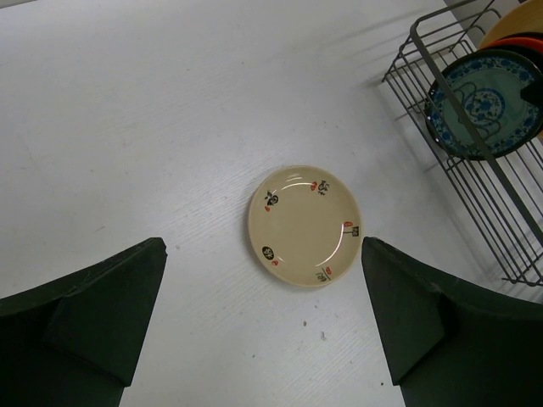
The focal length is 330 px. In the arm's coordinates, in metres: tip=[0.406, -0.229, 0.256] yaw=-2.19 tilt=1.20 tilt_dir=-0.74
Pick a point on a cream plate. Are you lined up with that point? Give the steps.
Cream plate: at (304, 215)
Going straight down, the gripper lands at: (203, 282)
Gap right in the picture ≈ 0.120 m
Gap up in the picture ≈ 0.085 m
Picture right, in the arm's axes = (cos(yaw), sin(yaw)) = (cos(-2.19), sin(-2.19)) = (-0.580, -0.814)
Picture up, in the arm's axes = (-sin(yaw), cos(yaw)) = (0.814, -0.580)
Move = gap right × picture right + gap up × picture up = 0.120 × (-0.580, -0.814) + 0.085 × (0.814, -0.580) = (0.000, -0.147) m
New position = tip + move = (0.406, -0.229) + (0.000, -0.147) = (0.406, -0.376) m
Length of the move = √(0.000² + (-0.147)²) = 0.147 m
Lined up (within 0.02 m)? 0.147 ≥ 0.02, so no
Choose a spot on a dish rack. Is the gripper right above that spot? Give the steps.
Dish rack: at (506, 184)
Going straight down, the gripper lands at: (203, 282)
Gap right in the picture ≈ 0.354 m
Gap up in the picture ≈ 0.117 m
Picture right, in the arm's axes = (cos(yaw), sin(yaw)) = (cos(-2.19), sin(-2.19)) = (-0.580, -0.814)
Picture up, in the arm's axes = (-sin(yaw), cos(yaw)) = (0.814, -0.580)
Move = gap right × picture right + gap up × picture up = 0.354 × (-0.580, -0.814) + 0.117 × (0.814, -0.580) = (-0.110, -0.356) m
New position = tip + move = (0.406, -0.229) + (-0.110, -0.356) = (0.296, -0.585) m
Length of the move = √((-0.110)² + (-0.356)²) = 0.373 m
Lined up (within 0.02 m)? 0.373 ≥ 0.02, so no
